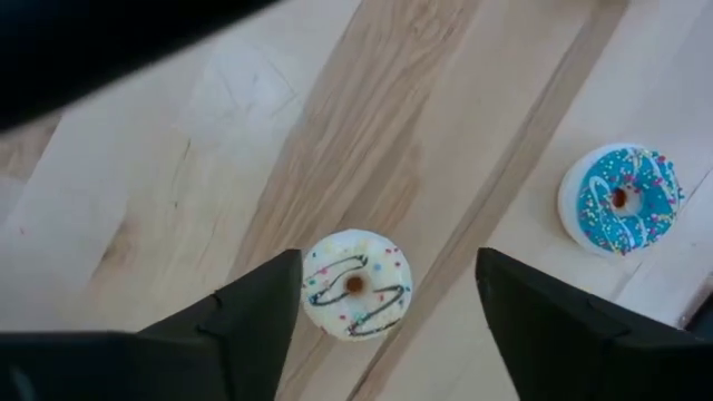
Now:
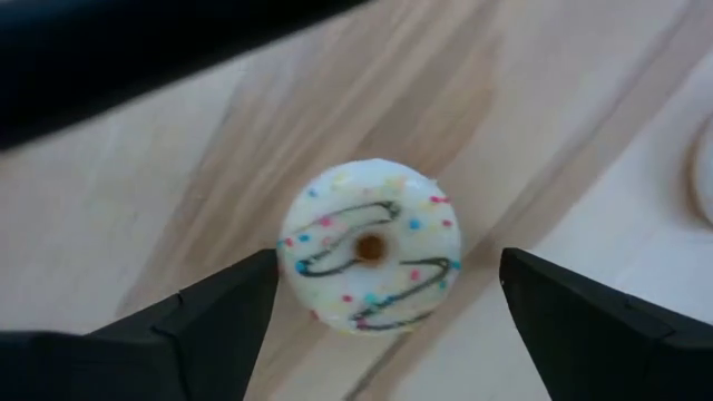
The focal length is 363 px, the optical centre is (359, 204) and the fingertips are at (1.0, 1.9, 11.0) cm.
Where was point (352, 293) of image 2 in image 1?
[345, 313]
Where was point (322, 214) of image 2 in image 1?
[321, 267]
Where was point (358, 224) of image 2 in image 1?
[343, 271]
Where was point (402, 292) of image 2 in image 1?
[376, 309]
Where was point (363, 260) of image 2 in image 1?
[350, 292]
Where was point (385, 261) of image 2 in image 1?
[364, 291]
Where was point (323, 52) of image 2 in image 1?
[313, 164]
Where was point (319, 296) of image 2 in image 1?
[325, 317]
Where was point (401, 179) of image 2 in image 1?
[366, 241]
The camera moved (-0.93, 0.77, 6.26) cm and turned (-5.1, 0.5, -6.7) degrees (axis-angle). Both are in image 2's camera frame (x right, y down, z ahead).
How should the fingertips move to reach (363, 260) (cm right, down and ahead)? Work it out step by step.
Same point in image 1: (350, 292)
Lens distortion: small
Corrected for the turn = (350, 292) rotated by (5.1, -0.5, 6.7) degrees = (339, 257)
Disparity in x = 339 - 363 = -24 px
Pixels from centre = 339 - 359 = -20 px
Depth = (focal length * move right - pixels from centre * move ahead) / disparity = (363 * (-0.93) - (-20) * 6.26) / (-24) = (-337.59 - (-125.2)) / (-24) = -212.39 / (-24) = 8.8 cm
Right of the camera = (x - centre x) * depth / focal length = (363 - 359) * 8.8 / 363 = 0.1 cm
Down from the camera = (y - centre y) * depth / focal length = (260 - 204) * 8.8 / 363 = 1.4 cm
From the fingertips = (right, down, depth) - fingertips = (0.1, 1.4, 8.8) - (1.0, 1.9, 11.0) = (-0.9, -0.5, -2.2) cm
Between the fingers? maybe
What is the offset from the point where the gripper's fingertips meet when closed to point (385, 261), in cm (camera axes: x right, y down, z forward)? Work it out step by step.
Same point in image 1: (364, 291)
Lens distortion: small
Corrected for the turn = (364, 291) rotated by (5.1, -0.5, 6.7) degrees = (353, 257)
Disparity in x = 353 - 385 = -32 px
Pixels from centre = 353 - 359 = -6 px
Depth = (focal length * move right - pixels from centre * move ahead) / disparity = (363 * (-0.93) - (-6) * 6.26) / (-32) = (-337.59 - (-37.56)) / (-32) = -300.03 / (-32) = 9.4 cm
Right of the camera = (x - centre x) * depth / focal length = (385 - 359) * 9.4 / 363 = 0.7 cm
Down from the camera = (y - centre y) * depth / focal length = (261 - 204) * 9.4 / 363 = 1.5 cm
From the fingertips = (right, down, depth) - fingertips = (0.7, 1.5, 9.4) - (1.0, 1.9, 11.0) = (-0.3, -0.4, -1.6) cm
Between the fingers? yes
